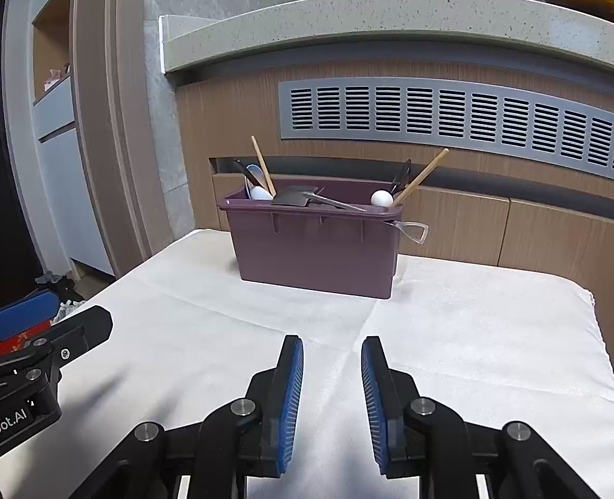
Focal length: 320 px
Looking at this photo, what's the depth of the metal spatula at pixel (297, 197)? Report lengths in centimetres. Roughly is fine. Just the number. 31
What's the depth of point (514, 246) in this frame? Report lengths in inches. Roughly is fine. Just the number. 14
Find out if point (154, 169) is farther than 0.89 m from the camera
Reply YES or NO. NO
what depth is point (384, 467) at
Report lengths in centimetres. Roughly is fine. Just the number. 6
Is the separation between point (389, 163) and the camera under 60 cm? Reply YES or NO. YES
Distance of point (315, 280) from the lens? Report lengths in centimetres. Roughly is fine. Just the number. 35
